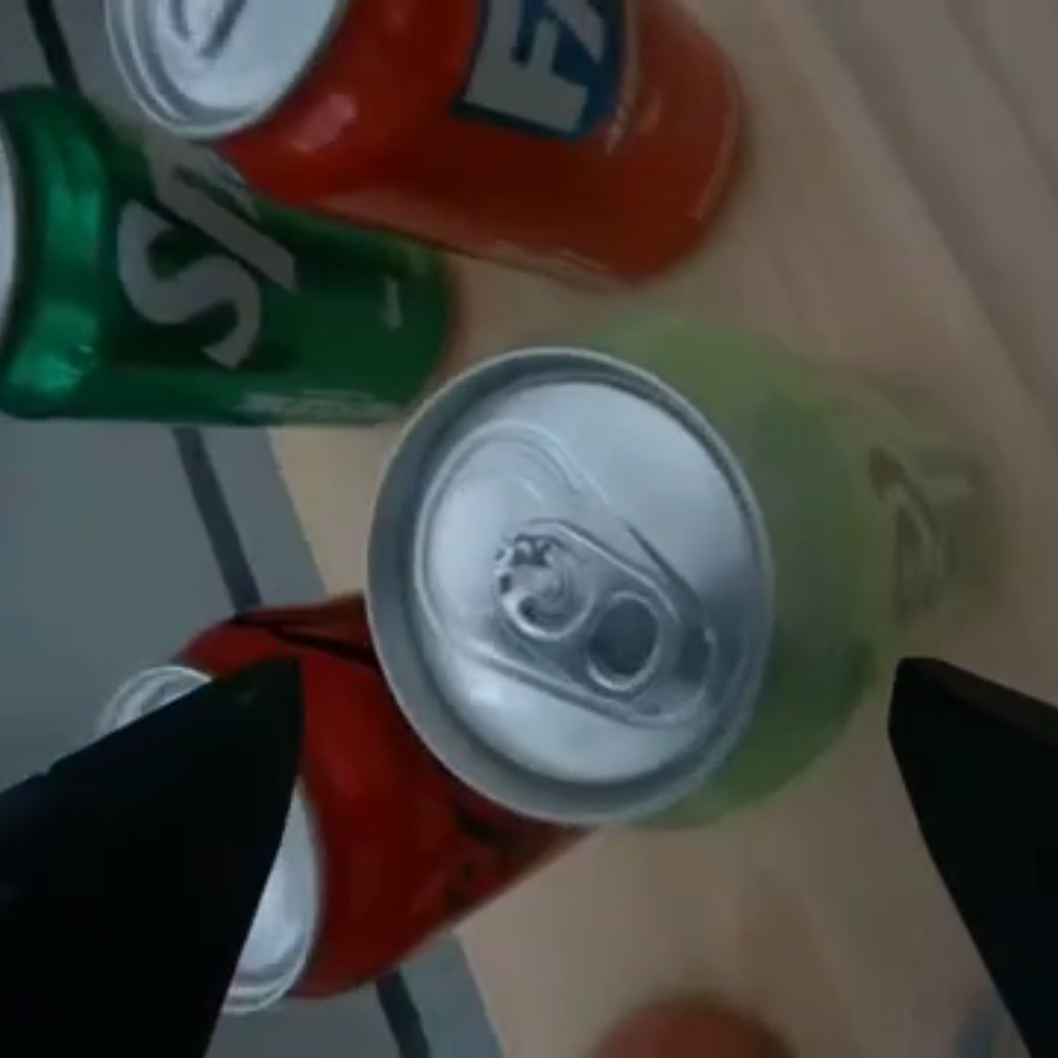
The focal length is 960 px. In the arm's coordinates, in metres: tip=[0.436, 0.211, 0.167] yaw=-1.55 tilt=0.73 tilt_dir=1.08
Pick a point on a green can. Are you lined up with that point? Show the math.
Green can: pixel (683, 524)
Where the gripper would land if lowered vertically: (610, 704)
Gap right in the picture ≈ 0.010 m
Gap up in the picture ≈ 0.021 m
Picture right, in the arm's axes = (cos(yaw), sin(yaw)) = (cos(-1.55), sin(-1.55)) = (0.021, -1.000)
Picture up, in the arm's axes = (-sin(yaw), cos(yaw)) = (1.000, 0.021)
Move = gap right * picture right + gap up * picture up = 0.010 * (0.021, -1.000) + 0.021 * (1.000, 0.021) = (0.021, -0.010) m
New position = tip + move = (0.436, 0.211) + (0.021, -0.010) = (0.457, 0.201) m
Length of the move = sqrt(0.021^2 + (-0.010)^2) = 0.023 m
Lined up (within 0.02 m)? 0.023 >= 0.02, so no
